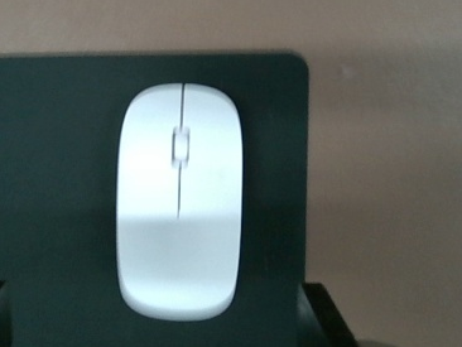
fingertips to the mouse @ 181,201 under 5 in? yes
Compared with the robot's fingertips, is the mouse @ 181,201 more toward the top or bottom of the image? top
